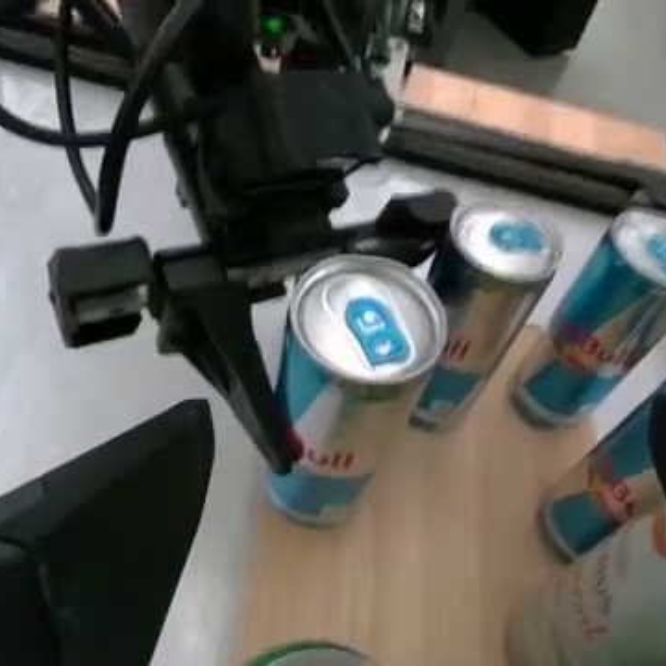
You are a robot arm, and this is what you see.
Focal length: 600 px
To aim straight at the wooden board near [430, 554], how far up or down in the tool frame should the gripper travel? 6.2 inches down
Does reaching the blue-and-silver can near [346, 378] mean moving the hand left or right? left
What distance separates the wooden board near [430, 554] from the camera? around 12.1 inches
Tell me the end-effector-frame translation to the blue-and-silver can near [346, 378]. 0.8 inches left, 1.1 inches down and 3.5 inches forward
